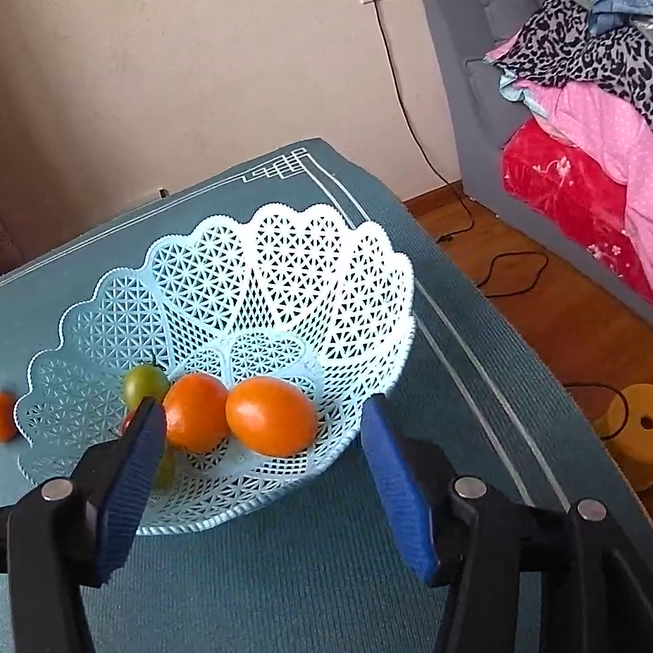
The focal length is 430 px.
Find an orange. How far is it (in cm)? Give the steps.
Location: (269, 414)
Edges: (226, 406), (317, 428)
Span in pixels = sqrt((317 - 226)^2 + (428 - 406)^2) = 94 px
Actual span ≈ 4.2 cm
Depth = focal length * actual span / span in pixels = 430 * 4.2 / 94 = 19.2 cm
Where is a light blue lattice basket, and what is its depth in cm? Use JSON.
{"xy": [304, 300], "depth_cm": 26.8}
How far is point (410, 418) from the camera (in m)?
0.196
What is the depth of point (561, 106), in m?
0.952
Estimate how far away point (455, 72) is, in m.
1.312
